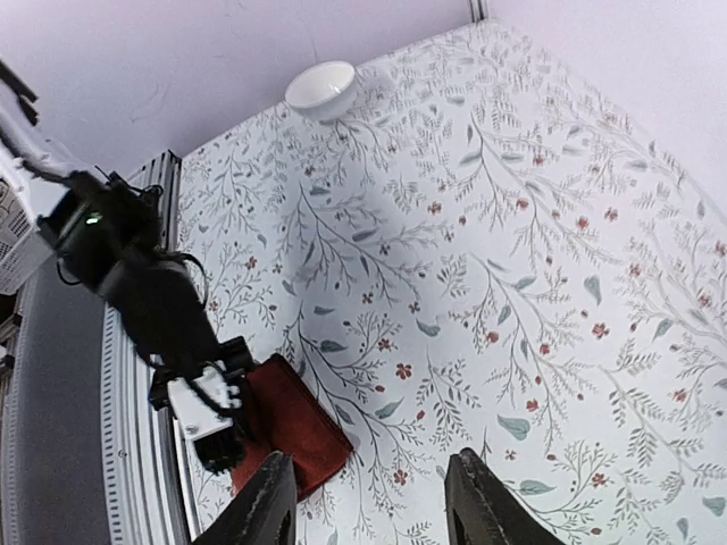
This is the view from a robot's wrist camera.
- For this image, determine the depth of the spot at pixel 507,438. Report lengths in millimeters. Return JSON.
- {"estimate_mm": 311}
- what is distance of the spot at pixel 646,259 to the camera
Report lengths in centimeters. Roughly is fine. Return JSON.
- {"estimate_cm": 34}
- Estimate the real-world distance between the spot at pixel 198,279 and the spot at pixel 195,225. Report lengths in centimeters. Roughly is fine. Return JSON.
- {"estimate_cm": 11}
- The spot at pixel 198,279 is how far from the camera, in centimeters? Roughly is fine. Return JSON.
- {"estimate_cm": 52}
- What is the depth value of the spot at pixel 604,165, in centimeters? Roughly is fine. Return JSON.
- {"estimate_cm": 41}
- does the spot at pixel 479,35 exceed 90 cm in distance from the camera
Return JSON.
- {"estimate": false}
